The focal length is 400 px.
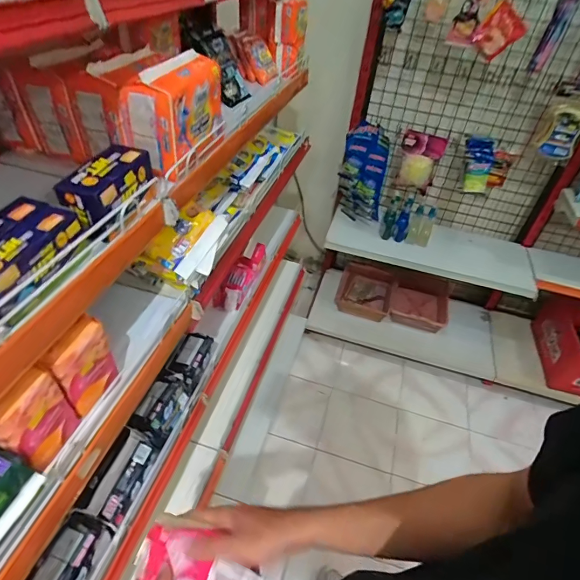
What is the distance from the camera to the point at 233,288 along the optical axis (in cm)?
105.0

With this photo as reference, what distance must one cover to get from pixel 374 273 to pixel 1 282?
1.810 m

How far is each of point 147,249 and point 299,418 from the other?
1128mm

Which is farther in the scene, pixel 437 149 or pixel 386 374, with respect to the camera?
pixel 386 374

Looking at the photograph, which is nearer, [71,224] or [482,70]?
[71,224]

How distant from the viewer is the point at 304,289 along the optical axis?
6.900ft

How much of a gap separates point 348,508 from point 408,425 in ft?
4.251

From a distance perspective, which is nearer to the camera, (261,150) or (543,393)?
(261,150)

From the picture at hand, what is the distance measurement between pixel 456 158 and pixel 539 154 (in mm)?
279

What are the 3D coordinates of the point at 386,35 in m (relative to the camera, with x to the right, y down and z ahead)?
(0.314, -0.824, 1.293)

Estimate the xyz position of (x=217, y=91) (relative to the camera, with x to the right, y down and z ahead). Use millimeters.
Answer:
(-124, -339, 682)

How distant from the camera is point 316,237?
2183mm

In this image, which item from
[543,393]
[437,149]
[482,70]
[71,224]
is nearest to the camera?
[71,224]

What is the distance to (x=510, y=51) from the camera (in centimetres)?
123.9

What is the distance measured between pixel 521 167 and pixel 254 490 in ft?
5.031

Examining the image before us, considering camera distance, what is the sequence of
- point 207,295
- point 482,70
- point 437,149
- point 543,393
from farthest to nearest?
1. point 543,393
2. point 437,149
3. point 482,70
4. point 207,295

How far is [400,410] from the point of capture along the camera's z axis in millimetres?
1667

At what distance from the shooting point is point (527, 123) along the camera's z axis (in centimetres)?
144.3

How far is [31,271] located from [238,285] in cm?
66.4

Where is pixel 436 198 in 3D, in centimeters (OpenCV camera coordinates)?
(64.4, -40.2, 175.3)

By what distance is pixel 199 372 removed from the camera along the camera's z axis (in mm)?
870

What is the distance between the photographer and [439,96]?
1.447m

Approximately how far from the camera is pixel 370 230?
1.721 metres
